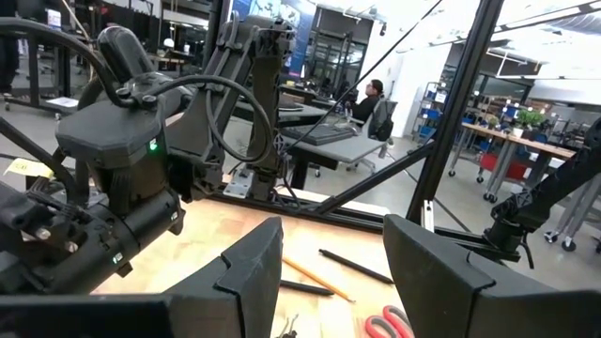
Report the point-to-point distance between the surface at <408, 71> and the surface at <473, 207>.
approximately 8.8 feet
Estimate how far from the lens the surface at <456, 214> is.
approximately 11.1 feet
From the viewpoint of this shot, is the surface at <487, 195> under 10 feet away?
no
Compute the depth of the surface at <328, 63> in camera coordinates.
approximately 16.3 feet
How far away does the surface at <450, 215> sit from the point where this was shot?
approximately 10.5 feet
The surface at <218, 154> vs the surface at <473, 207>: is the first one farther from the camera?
no
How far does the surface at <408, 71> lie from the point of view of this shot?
approximately 17.4 feet
